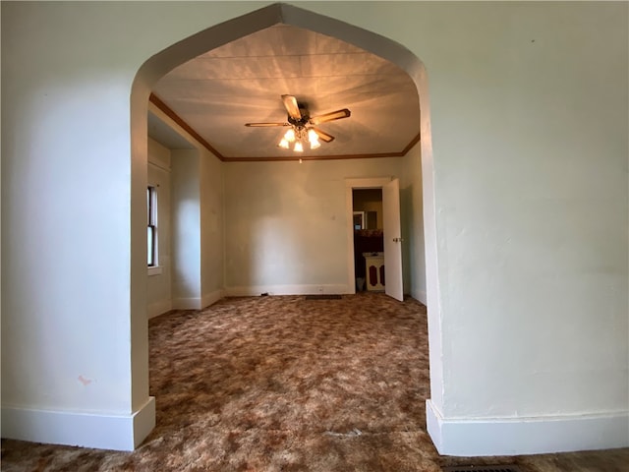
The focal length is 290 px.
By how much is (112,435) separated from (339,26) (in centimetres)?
222

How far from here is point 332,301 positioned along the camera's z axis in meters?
4.68

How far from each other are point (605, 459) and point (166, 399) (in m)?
2.22

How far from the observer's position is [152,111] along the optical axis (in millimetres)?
3035

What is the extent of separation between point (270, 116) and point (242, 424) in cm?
313

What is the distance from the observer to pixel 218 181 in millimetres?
5102

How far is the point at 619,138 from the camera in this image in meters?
1.33

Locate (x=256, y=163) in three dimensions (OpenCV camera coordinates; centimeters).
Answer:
(-108, -134, 530)

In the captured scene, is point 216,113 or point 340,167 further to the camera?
point 340,167

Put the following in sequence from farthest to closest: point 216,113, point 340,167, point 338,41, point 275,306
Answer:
point 340,167 > point 275,306 > point 216,113 > point 338,41

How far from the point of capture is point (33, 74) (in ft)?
4.71

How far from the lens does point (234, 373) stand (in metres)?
2.12

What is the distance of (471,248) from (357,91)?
2.24 metres

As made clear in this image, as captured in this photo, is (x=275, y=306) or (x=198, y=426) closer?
(x=198, y=426)

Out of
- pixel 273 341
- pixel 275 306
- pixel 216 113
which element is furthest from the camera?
pixel 275 306

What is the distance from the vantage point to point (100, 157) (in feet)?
4.58

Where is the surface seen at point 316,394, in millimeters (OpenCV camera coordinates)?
(15, 998, 1803)

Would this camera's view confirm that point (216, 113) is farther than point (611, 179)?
Yes

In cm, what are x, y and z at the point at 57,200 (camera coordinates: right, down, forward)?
(-127, -18, 141)

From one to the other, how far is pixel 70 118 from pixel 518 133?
7.09ft

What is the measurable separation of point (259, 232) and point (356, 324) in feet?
8.76

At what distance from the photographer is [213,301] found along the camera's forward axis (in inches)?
186

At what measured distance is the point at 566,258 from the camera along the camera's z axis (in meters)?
1.32
